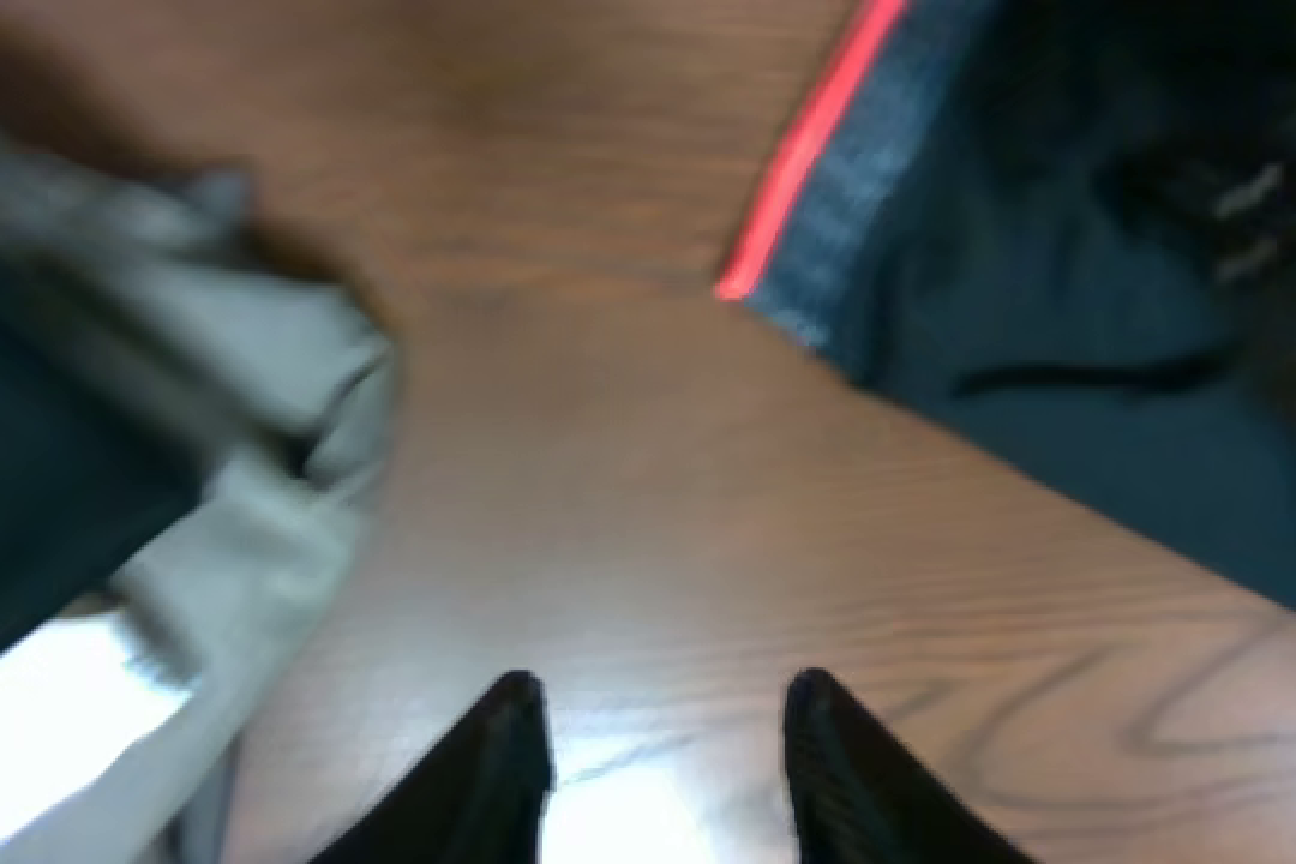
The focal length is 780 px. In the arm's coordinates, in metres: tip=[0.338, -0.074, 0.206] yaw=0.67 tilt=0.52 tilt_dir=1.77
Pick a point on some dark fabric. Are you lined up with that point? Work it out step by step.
Dark fabric: at (990, 272)
Going straight down, the gripper lands at: (526, 517)
Error right in the image: about 0.203 m
Error up in the image: about 0.106 m
Image right, in the arm's axes = (cos(yaw), sin(yaw)) = (cos(0.67), sin(0.67)) = (0.784, 0.621)
Image up, in the arm's axes = (-sin(yaw), cos(yaw)) = (-0.621, 0.784)
Move = error right * image right + error up * image up = 0.203 * (0.784, 0.621) + 0.106 * (-0.621, 0.784) = (0.093, 0.209) m
New position = tip + move = (0.338, -0.074) + (0.093, 0.209) = (0.431, 0.135) m
Length of the move = sqrt(0.093^2 + 0.209^2) = 0.229 m
Lined up (within 0.02 m)? 0.229 >= 0.02, so no
